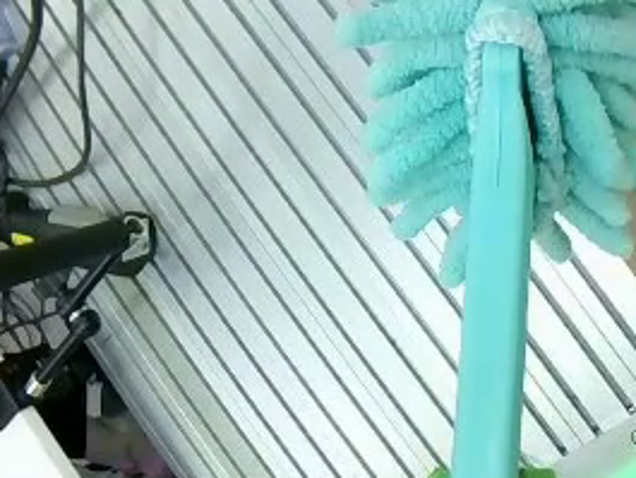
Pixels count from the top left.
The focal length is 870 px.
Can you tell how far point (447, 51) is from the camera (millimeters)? About 161 mm
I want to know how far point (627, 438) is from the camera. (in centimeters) About 53.3 cm
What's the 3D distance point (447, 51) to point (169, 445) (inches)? About 25.7 in
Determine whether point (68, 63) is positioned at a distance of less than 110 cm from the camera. Yep
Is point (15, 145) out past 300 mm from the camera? Yep
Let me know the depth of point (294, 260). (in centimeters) About 63.1 cm
